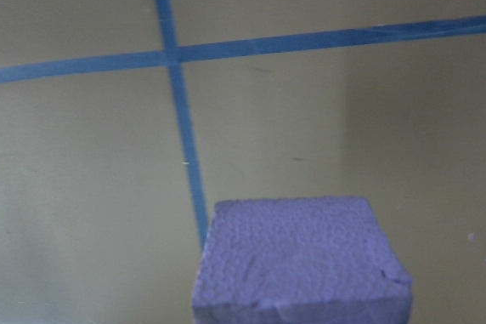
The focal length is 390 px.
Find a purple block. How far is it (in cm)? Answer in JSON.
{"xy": [302, 297], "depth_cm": 10.3}
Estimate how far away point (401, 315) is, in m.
0.10
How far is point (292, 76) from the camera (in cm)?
25.6
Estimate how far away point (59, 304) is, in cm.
35.4
